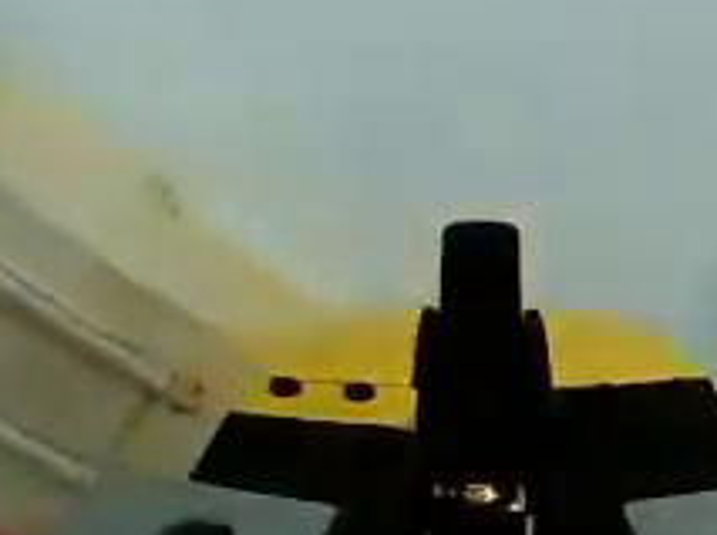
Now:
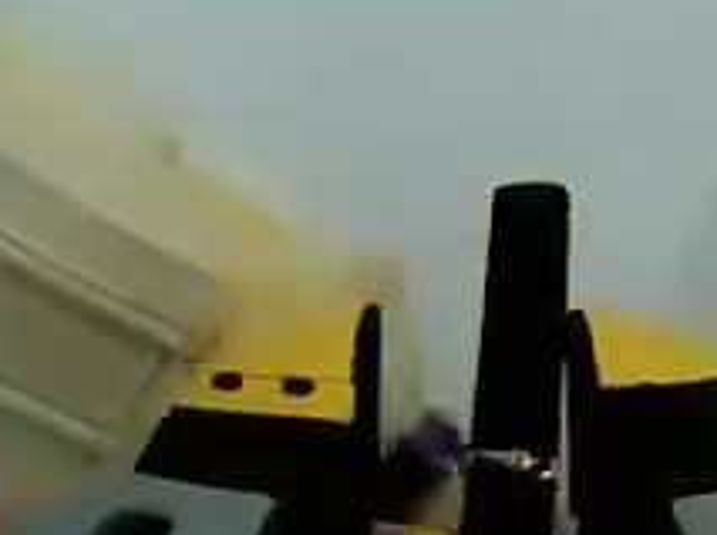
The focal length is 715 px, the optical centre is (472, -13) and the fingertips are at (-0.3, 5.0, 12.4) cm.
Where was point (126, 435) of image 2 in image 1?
[114, 466]
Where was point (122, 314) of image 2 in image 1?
[109, 350]
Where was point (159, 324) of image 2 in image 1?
[145, 363]
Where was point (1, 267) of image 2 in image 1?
out of view
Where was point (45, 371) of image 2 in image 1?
[30, 401]
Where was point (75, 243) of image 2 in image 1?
[64, 276]
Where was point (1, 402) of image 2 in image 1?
out of view
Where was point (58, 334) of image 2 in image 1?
[44, 365]
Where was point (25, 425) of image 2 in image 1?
[8, 453]
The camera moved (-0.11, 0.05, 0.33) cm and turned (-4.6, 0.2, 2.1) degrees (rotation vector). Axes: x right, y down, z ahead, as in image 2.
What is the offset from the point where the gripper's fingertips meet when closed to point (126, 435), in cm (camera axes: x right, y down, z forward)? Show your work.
In image 1: (114, 466)
Lens distortion: too large to triangulate
Depth by eye ≈ 20.6 cm
Right of the camera ≈ -13.0 cm
Down from the camera ≈ 16.9 cm
Offset = (right, down, depth) - fingertips = (-13.0, 16.9, 20.6) - (-0.3, 5.0, 12.4) = (-12.7, 11.9, 8.2) cm
Is that point where the fingertips would close? no
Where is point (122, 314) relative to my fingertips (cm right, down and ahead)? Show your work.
In image 1: (109, 350)
Lens distortion: too large to triangulate
Depth by eye ≈ 20.4 cm
Right of the camera ≈ -11.9 cm
Down from the camera ≈ 11.2 cm
Offset = (right, down, depth) - fingertips = (-11.9, 11.2, 20.4) - (-0.3, 5.0, 12.4) = (-11.6, 6.2, 8.0) cm
Is that point where the fingertips would close? no
